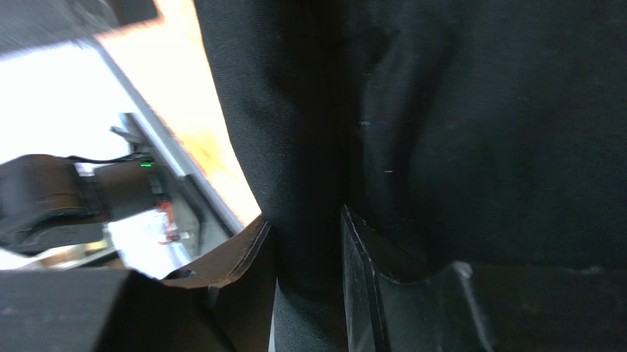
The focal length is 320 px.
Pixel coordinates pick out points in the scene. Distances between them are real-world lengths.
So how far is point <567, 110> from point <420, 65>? 1.6 inches
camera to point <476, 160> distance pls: The depth is 3.8 inches.
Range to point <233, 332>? The camera is 2.5 inches from point <233, 332>.
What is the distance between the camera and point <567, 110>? 3.1 inches or so.
